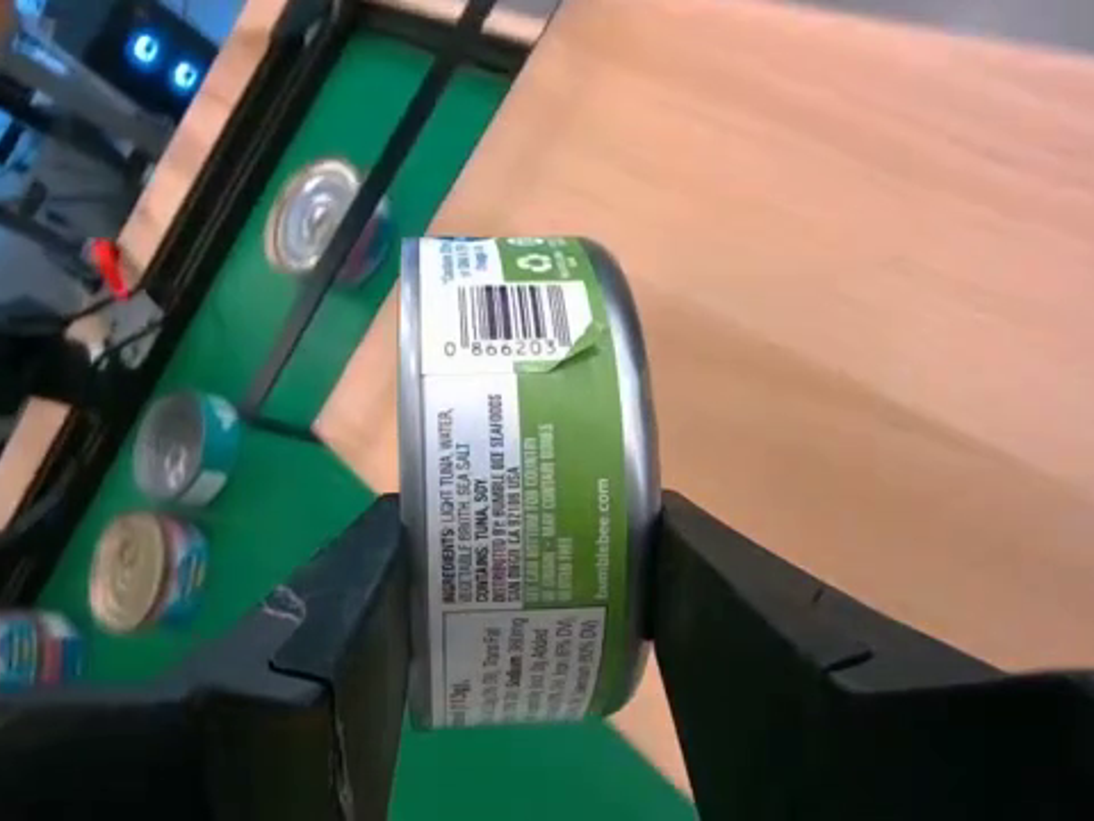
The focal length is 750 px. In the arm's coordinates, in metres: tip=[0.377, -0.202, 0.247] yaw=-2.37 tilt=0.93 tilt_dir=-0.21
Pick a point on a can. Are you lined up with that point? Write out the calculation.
Can: pixel (520, 466)
Going straight down, the gripper lands at: (541, 531)
Offset right in the picture: about 0.008 m (as if seen from straight overhead; perspective puts the point's pixel left of the landing spot)
Offset up in the picture: about 0.004 m
Picture right, in the arm's axes = (cos(yaw), sin(yaw)) = (cos(-2.37), sin(-2.37)) = (-0.717, -0.697)
Picture up, in the arm's axes = (-sin(yaw), cos(yaw)) = (0.697, -0.717)
Move = offset right * picture right + offset up * picture up = 0.008 * (-0.717, -0.697) + 0.004 * (0.697, -0.717) = (-0.003, -0.008) m
Target = tip + move = (0.377, -0.202) + (-0.003, -0.008) = (0.374, -0.210) m
Distance to move = sqrt((-0.003)^2 + (-0.008)^2) = 0.009 m
Lined up (within 0.02 m)? 0.009 < 0.02, so yes
